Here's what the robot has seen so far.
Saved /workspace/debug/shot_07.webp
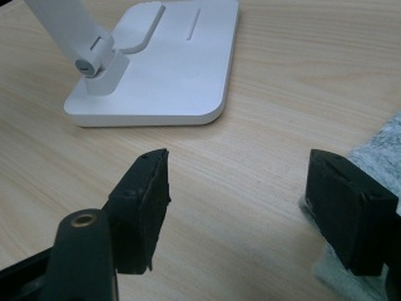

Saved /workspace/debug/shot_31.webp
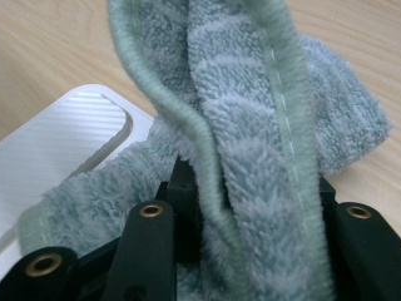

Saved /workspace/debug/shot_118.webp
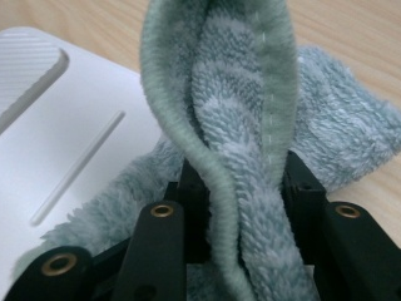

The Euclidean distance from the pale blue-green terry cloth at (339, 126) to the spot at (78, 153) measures 0.112m.
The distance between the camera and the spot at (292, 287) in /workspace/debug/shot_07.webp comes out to 0.117m.
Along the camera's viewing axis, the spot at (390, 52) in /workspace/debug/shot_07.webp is 0.198m out.
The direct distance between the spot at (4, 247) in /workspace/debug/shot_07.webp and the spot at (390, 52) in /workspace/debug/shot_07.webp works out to 0.291m.
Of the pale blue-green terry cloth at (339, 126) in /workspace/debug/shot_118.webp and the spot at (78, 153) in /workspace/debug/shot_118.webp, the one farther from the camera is the spot at (78, 153) in /workspace/debug/shot_118.webp.
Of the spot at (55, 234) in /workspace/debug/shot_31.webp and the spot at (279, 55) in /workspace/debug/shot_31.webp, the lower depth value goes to the spot at (279, 55) in /workspace/debug/shot_31.webp.
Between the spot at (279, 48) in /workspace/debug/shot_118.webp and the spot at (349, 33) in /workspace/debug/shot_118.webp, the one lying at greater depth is the spot at (349, 33) in /workspace/debug/shot_118.webp.
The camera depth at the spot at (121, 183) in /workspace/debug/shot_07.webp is 0.075m.
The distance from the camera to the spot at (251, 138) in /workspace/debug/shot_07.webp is 0.174m.
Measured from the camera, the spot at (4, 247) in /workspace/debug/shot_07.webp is 0.163m away.
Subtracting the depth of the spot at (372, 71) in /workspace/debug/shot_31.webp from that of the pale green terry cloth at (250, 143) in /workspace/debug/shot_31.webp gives -0.107m.
